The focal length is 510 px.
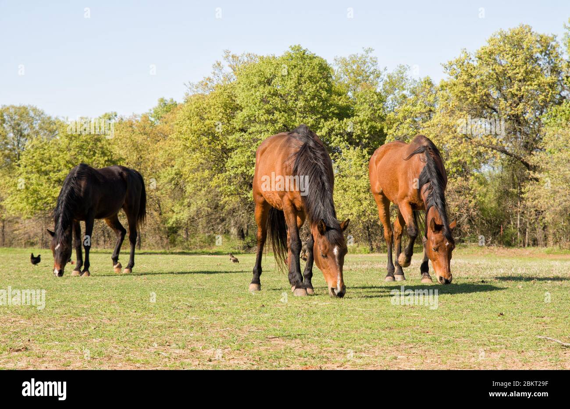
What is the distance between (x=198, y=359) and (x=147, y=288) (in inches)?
263

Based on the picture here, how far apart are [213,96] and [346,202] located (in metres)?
17.1

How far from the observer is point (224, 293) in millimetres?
10258

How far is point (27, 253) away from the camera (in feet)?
108

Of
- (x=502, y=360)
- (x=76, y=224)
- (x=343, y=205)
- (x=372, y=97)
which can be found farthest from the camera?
(x=372, y=97)

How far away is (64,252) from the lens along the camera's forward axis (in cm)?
1340

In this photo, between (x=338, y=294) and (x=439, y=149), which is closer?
(x=338, y=294)

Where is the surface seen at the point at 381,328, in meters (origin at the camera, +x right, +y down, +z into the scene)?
(1.23, 1.59, 6.57)

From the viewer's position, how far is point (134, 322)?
709 centimetres

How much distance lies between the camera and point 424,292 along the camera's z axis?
9734 mm

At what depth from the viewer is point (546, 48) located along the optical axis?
3753cm

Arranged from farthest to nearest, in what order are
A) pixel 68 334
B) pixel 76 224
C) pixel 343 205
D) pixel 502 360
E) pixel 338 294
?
1. pixel 343 205
2. pixel 76 224
3. pixel 338 294
4. pixel 68 334
5. pixel 502 360

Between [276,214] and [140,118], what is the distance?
58808 millimetres

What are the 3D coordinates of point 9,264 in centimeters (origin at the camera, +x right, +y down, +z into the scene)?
(-1108, 241, 2072)

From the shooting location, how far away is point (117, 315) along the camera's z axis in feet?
25.5

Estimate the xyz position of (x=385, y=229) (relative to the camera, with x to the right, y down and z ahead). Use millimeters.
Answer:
(2602, 640, 13305)

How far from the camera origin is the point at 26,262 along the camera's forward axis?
22500 mm

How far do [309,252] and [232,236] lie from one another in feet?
128

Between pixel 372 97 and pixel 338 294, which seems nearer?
pixel 338 294

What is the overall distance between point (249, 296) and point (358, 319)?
3029 mm

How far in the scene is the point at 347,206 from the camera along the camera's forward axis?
118ft

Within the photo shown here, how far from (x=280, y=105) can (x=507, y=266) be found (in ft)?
80.2

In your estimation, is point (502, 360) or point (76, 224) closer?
point (502, 360)
